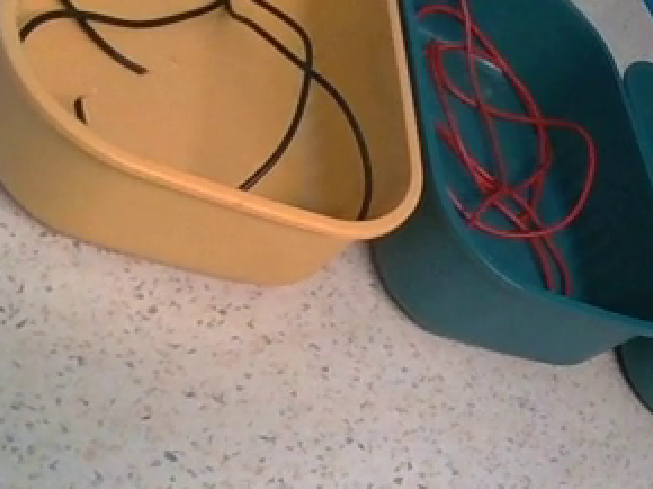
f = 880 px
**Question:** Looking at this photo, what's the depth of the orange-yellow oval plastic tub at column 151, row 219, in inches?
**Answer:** approximately 12.2in

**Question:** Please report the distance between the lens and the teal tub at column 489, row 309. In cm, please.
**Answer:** approximately 37.8cm

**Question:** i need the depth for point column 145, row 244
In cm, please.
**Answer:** approximately 32.8cm

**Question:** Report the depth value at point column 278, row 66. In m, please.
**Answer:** approximately 0.449m

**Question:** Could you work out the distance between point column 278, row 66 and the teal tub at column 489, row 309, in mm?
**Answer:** approximately 166mm

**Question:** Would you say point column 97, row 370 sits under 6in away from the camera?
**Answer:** no

